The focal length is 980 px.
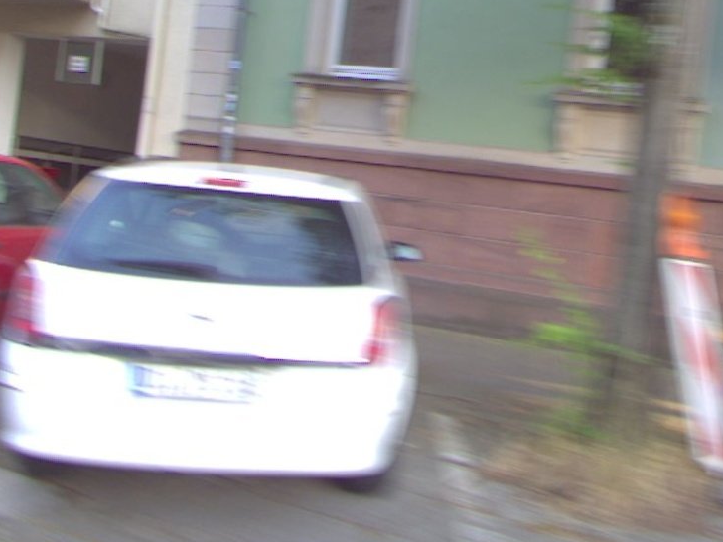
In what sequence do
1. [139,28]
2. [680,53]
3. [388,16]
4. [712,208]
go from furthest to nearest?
[388,16], [139,28], [712,208], [680,53]

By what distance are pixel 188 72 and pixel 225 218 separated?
29.4 feet

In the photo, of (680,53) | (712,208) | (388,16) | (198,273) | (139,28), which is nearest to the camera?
(198,273)

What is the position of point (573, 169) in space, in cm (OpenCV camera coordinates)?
(222, -102, 998)

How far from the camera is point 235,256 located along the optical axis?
434 centimetres

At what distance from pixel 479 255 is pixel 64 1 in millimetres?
6652

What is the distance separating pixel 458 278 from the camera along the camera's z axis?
1057cm

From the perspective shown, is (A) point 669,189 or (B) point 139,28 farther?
(B) point 139,28

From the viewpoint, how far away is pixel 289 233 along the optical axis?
13.7 feet

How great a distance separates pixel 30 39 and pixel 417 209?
6.84 meters

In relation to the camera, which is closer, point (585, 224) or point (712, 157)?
point (712, 157)

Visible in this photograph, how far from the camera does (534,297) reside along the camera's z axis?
1009 centimetres

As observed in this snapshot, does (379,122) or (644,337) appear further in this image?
(379,122)

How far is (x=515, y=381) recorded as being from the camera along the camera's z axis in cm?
812

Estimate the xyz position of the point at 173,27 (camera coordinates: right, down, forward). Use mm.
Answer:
(-2343, -2993, 12746)

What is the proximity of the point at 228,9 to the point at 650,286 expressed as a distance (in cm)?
846

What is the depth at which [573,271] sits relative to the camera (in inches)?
392

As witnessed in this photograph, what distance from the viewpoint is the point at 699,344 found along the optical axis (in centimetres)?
500

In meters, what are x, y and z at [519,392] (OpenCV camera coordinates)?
(1.25, 0.91, 7.61)

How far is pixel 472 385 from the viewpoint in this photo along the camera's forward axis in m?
7.69

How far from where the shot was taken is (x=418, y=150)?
35.9ft

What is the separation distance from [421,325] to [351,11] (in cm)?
409

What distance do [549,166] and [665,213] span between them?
16.6 ft
